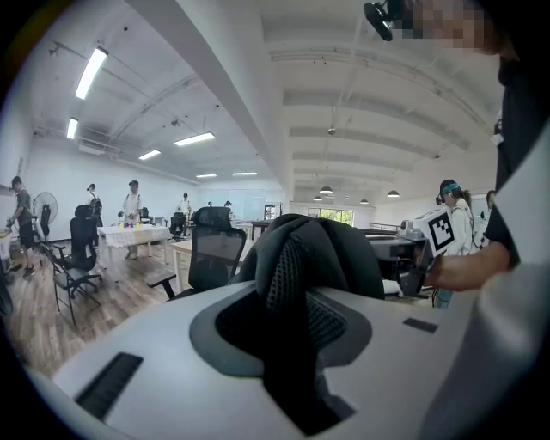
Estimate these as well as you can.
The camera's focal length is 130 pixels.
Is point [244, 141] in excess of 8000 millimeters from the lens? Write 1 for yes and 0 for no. 0
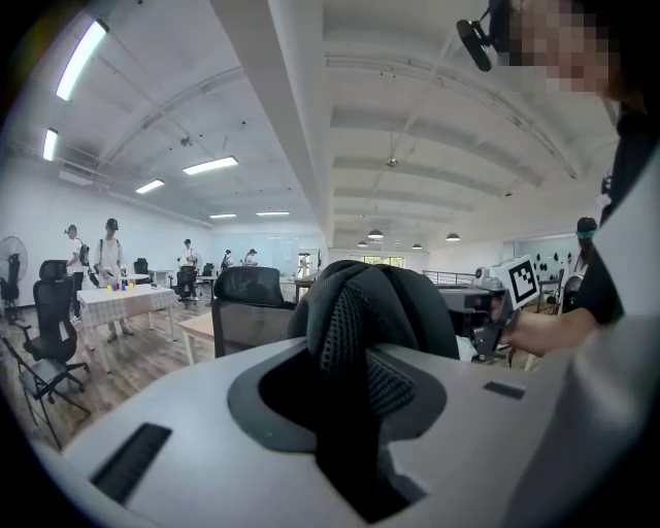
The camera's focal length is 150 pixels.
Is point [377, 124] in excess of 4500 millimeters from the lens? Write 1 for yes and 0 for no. 0
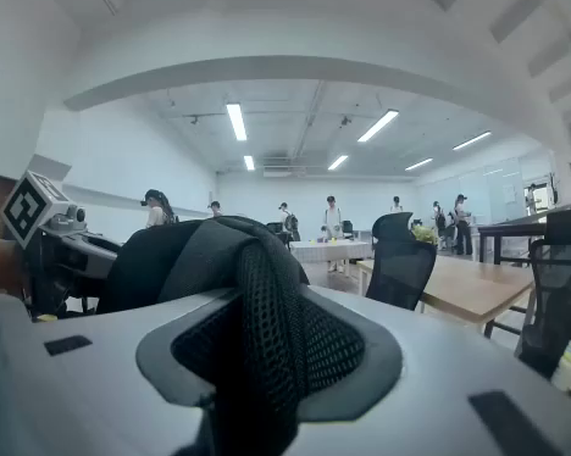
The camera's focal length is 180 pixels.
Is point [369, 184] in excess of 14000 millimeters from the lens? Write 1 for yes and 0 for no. 0
